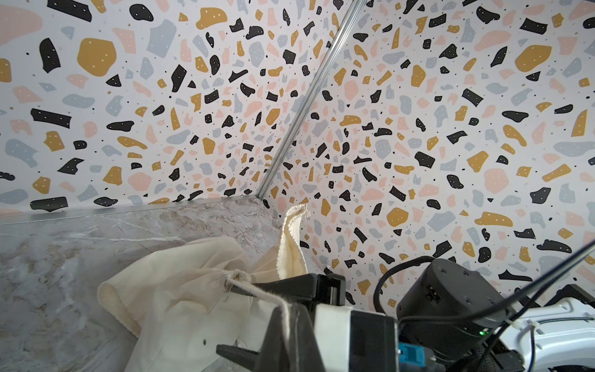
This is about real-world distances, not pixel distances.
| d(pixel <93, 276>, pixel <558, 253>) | 1049 mm |
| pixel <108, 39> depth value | 400 mm |
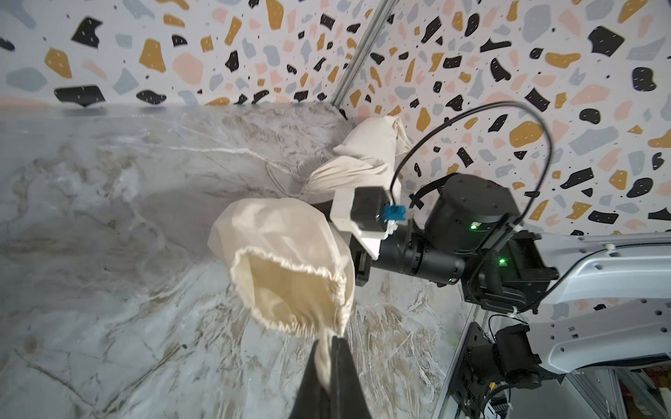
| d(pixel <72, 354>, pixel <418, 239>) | 383 mm |
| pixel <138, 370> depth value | 260 mm |
